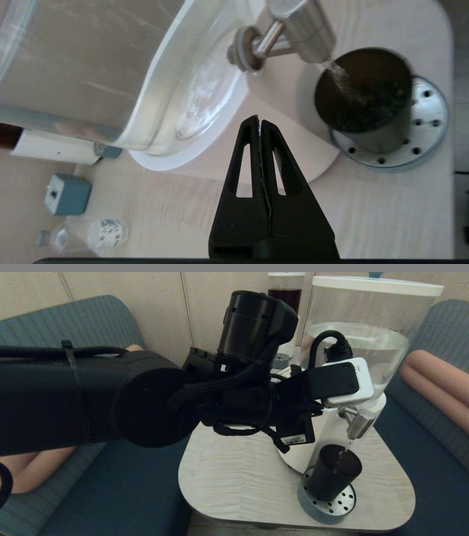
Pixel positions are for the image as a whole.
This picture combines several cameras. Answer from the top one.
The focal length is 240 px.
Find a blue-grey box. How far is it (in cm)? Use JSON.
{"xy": [68, 194], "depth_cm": 77.6}
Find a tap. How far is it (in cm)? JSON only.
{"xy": [304, 29], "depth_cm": 13.3}
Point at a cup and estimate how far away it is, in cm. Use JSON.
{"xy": [366, 91], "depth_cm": 22.7}
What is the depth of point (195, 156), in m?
0.184
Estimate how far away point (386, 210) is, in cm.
29.4
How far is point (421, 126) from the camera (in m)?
0.254
